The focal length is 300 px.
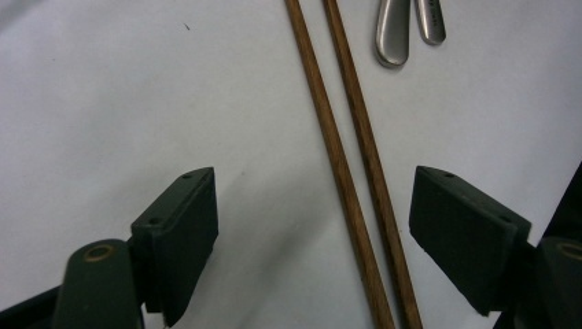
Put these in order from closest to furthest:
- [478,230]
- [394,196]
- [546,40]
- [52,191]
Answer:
[478,230] < [52,191] < [394,196] < [546,40]

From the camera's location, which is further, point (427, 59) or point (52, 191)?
point (427, 59)

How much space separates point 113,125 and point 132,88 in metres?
0.017

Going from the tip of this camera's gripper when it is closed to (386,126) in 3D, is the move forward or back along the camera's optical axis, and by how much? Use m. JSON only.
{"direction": "forward", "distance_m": 0.028}

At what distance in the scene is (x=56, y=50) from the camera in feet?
0.389

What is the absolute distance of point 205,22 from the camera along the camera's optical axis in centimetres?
13.2

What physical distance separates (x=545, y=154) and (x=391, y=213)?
9.8cm

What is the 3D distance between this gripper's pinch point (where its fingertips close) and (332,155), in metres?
0.023

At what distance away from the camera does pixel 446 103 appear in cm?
14.9

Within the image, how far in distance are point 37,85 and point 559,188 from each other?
247 mm

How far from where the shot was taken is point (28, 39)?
11.7 cm

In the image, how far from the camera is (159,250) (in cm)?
6.2

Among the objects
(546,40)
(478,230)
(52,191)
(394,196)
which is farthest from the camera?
(546,40)

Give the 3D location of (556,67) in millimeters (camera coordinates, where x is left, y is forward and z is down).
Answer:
(-149, 166, -55)

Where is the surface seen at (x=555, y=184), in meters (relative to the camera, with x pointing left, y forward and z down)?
(-0.138, 0.155, 0.010)

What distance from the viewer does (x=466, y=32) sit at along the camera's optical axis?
0.158 m

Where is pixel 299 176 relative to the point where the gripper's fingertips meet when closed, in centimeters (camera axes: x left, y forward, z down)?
(0.6, 1.7, -0.3)

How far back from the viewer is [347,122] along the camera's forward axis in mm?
138

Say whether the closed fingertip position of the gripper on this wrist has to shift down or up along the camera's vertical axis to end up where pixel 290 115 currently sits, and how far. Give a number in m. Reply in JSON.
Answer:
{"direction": "up", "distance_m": 0.029}

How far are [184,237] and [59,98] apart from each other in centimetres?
9.1

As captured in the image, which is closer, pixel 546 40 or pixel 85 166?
pixel 85 166

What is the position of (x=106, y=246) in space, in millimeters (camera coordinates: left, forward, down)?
(40, 64, 18)

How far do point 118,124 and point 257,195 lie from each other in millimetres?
63

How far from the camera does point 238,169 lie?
4.94 inches

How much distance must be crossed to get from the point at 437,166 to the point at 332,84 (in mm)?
64

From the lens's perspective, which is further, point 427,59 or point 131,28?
point 427,59

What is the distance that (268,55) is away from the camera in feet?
0.444
